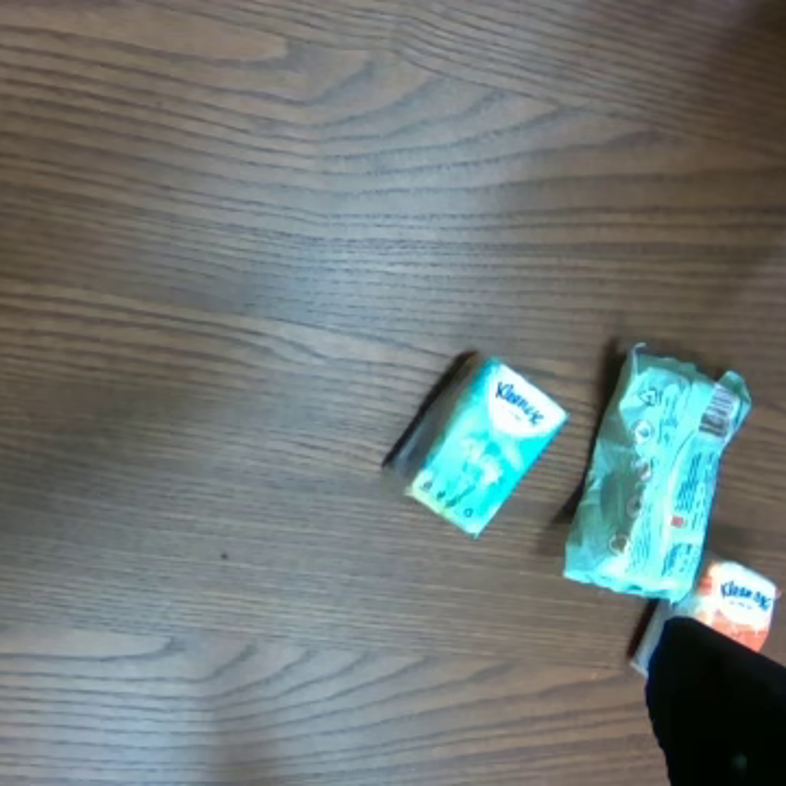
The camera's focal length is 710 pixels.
How far is the black barcode at (719, 411) from where the fingertips are (inches)? 12.8 inches
Which way should the end effector shift to line up with the teal packet at (675, 413), left or right? right
how far forward along the gripper's pointing direction is the teal packet at (675, 413) relative to the finger tips
Report lengths in inches. 9.2 inches
